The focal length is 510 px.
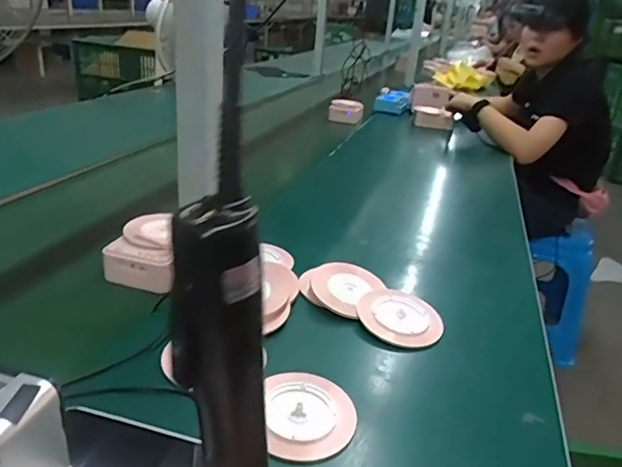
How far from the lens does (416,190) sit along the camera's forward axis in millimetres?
1342

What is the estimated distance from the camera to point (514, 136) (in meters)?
1.425

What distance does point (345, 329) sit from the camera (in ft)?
1.955

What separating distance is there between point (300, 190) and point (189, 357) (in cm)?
120.5

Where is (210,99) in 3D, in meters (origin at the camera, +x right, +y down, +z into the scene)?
(-0.105, -0.141, 0.539)

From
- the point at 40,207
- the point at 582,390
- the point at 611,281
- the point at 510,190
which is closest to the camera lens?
the point at 40,207

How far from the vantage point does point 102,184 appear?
0.963 meters

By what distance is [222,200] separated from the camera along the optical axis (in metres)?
0.220

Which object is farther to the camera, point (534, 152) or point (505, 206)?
point (534, 152)

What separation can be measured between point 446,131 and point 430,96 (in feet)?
0.534

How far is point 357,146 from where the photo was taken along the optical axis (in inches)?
53.16

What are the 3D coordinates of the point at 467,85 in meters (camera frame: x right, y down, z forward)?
(0.669, -0.632, 2.196)

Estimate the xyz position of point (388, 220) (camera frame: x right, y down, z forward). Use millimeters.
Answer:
(206, -35, 1368)

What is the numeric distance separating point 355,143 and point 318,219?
23.6cm

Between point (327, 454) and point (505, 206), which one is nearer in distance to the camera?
point (327, 454)

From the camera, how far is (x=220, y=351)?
9.30 inches

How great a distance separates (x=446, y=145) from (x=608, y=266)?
121.0 cm

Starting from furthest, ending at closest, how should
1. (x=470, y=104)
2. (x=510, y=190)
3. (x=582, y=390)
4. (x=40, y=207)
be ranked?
(x=582, y=390)
(x=470, y=104)
(x=510, y=190)
(x=40, y=207)

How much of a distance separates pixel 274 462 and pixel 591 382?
1.628 m

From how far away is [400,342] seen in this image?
56.7cm

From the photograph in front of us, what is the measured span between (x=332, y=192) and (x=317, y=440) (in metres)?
0.996

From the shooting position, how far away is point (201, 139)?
1.842 feet

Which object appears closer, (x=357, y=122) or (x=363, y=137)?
(x=363, y=137)
